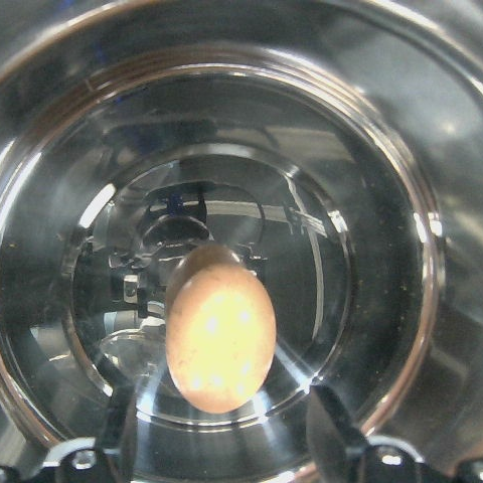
Query: How far should the jaws open to grab the tan egg located at (220,322), in centimeters? Round it.
Result: 4
Query: Find the distance between the tan egg located at (220,322) and the camera. (Unit: centimeters) Round it.
Result: 15
